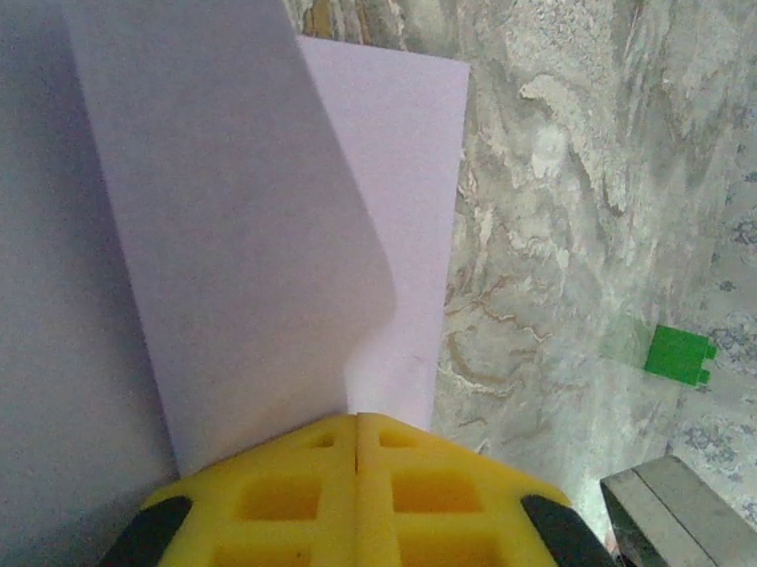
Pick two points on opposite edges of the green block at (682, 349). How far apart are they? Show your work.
Physical span ≈ 3.0 cm
Edges: (675, 379), (687, 333)
Apparent span = √((687 − 675)² + (379 − 333)²) = 48 px
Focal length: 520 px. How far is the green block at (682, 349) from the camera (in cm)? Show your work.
Depth = focal length × physical span ÷ apparent span = 520 × 3.0 ÷ 48 = 32.5 cm
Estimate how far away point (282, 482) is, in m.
0.07
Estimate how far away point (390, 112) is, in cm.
8.6
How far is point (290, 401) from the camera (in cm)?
8.1
